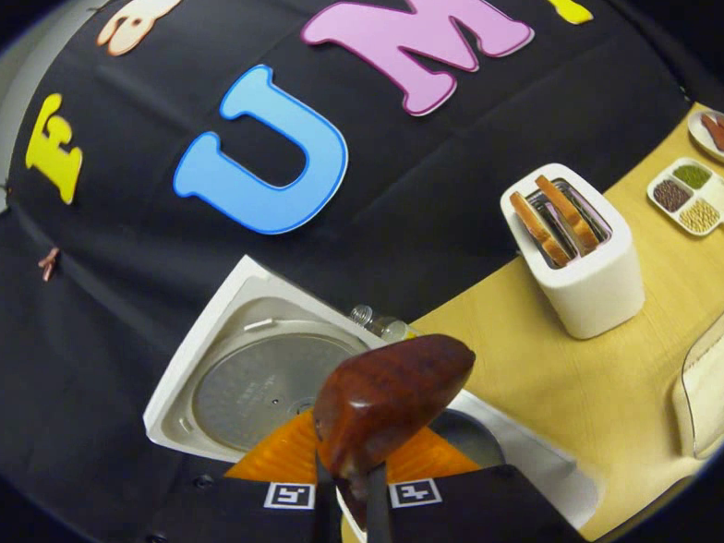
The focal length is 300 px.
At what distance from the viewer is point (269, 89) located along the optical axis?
1.255 ft

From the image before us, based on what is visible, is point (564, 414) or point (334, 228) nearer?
point (564, 414)

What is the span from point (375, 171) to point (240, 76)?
314 mm

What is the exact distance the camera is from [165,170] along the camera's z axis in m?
0.450

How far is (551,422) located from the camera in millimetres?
279

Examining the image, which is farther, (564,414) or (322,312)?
(564,414)

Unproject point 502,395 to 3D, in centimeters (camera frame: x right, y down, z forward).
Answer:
(21.7, 21.2, 37.5)

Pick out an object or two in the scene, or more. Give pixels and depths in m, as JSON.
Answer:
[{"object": "wooden spoon", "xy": [391, 398], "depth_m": 0.069}]

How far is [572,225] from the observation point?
239mm

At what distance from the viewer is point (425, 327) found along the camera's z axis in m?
0.629

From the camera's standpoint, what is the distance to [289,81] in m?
0.379

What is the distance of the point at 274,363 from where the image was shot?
23.0 centimetres

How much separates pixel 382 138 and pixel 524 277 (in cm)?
37.9

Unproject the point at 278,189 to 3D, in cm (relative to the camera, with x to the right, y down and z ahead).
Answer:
(-14.8, -16.7, 49.6)

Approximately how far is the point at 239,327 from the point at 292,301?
46mm

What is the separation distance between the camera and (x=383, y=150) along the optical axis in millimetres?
461

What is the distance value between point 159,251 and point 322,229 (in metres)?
0.376

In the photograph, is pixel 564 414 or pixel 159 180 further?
pixel 159 180
